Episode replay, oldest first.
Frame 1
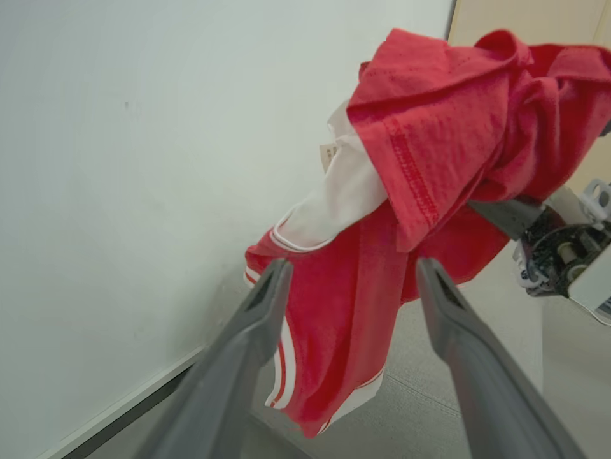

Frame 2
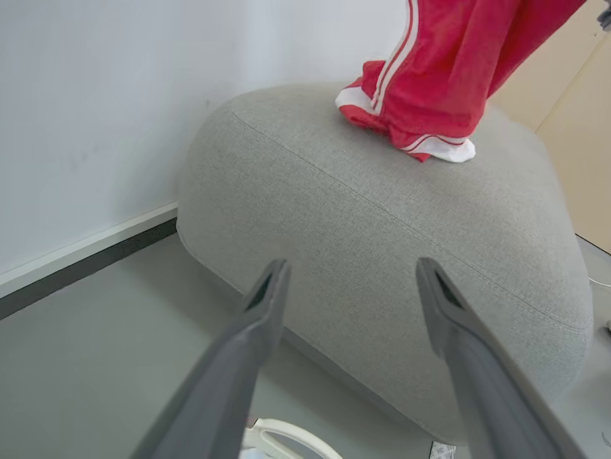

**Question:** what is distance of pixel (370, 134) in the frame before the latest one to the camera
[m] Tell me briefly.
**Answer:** Depth: 0.135 metres.

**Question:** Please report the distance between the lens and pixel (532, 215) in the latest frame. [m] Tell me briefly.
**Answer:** 0.362 metres or so.

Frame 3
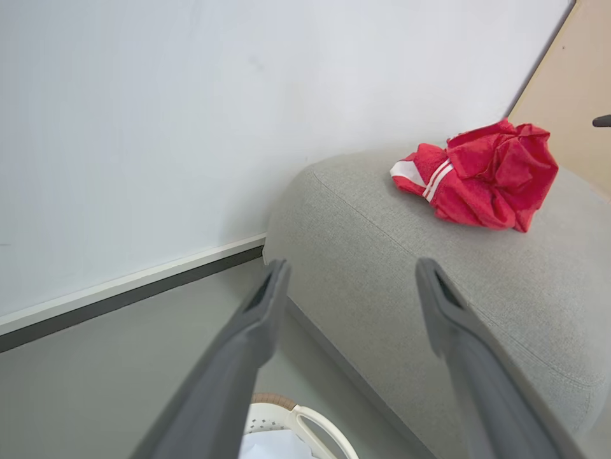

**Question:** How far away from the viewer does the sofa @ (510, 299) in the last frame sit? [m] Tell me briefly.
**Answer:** Around 0.355 metres.

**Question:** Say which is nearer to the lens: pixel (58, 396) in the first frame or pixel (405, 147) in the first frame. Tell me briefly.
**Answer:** Should be pixel (405, 147) in the first frame.

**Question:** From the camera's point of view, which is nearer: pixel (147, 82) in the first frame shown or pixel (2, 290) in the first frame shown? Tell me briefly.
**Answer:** Going with pixel (2, 290) in the first frame shown.

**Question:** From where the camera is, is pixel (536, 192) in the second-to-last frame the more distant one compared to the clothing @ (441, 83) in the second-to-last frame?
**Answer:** yep

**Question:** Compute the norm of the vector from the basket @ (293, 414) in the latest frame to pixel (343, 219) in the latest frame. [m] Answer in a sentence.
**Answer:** I get 0.274 metres.

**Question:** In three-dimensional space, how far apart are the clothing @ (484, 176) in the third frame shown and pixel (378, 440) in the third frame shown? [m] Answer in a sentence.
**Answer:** It comes to 0.469 metres.

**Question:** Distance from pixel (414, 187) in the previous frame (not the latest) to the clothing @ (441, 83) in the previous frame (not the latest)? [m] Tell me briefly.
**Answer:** Close to 0.114 metres.

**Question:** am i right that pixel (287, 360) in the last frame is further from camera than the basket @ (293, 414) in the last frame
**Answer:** yep

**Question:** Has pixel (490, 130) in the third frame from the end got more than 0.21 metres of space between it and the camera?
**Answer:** nope

